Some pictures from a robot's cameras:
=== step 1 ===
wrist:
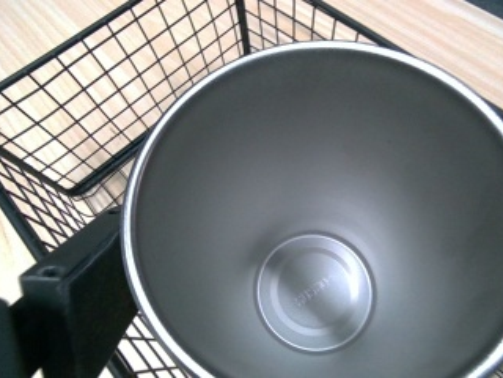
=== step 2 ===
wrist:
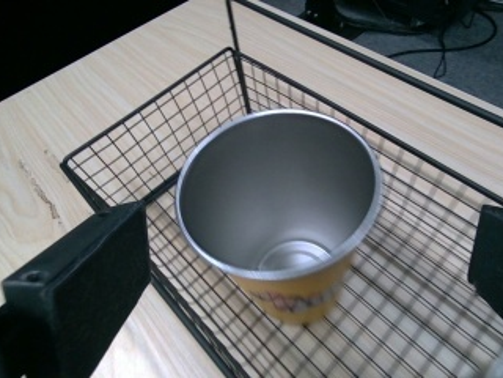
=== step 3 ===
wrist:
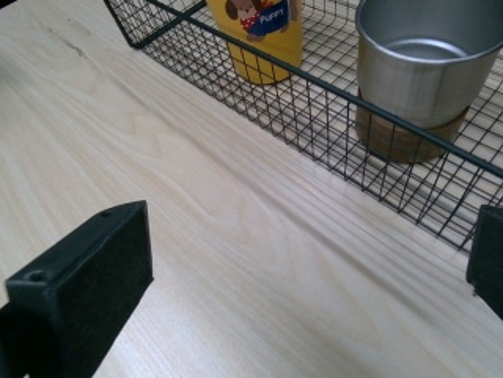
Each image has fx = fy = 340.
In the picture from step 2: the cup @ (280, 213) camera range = 21.9 centimetres
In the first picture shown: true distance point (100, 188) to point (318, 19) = 19.3 centimetres
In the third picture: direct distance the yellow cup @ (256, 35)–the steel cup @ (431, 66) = 13.5 centimetres
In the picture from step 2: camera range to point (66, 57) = 58.5 centimetres
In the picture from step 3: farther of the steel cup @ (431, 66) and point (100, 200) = point (100, 200)
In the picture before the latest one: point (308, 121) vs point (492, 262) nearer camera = point (492, 262)
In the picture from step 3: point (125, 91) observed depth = 32.6 centimetres
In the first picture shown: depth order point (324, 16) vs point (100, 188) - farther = point (324, 16)
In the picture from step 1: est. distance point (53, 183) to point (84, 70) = 10.5 centimetres
